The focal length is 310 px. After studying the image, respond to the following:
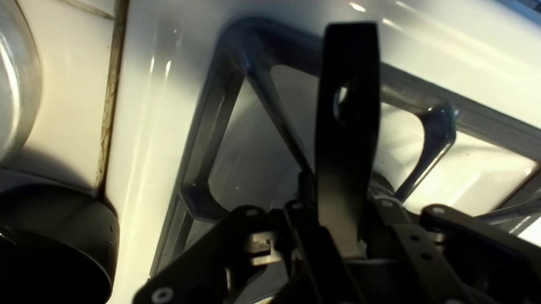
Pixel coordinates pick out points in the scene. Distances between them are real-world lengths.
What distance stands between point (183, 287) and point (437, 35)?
0.522 ft

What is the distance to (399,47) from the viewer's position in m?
0.158

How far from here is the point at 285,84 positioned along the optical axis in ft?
0.601

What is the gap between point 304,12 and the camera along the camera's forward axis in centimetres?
14.8

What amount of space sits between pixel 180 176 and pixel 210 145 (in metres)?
0.032

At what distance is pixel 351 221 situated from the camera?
12.8 cm

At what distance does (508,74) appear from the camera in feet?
0.547

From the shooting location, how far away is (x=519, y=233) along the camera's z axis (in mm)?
243

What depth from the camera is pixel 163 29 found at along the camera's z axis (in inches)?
5.98

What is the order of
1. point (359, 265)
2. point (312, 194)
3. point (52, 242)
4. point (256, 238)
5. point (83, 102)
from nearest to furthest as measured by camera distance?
point (359, 265)
point (256, 238)
point (312, 194)
point (83, 102)
point (52, 242)

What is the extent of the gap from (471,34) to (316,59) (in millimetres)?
77

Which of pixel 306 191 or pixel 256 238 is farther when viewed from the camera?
pixel 306 191

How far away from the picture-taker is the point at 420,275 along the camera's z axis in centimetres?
8.0

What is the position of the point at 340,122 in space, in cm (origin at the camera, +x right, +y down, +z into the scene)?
(2.3, -1.1, 10.7)

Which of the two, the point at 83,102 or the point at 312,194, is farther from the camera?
the point at 83,102

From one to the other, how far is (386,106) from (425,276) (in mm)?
139

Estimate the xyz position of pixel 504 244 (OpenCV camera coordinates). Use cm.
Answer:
(7.5, 2.9, 10.0)
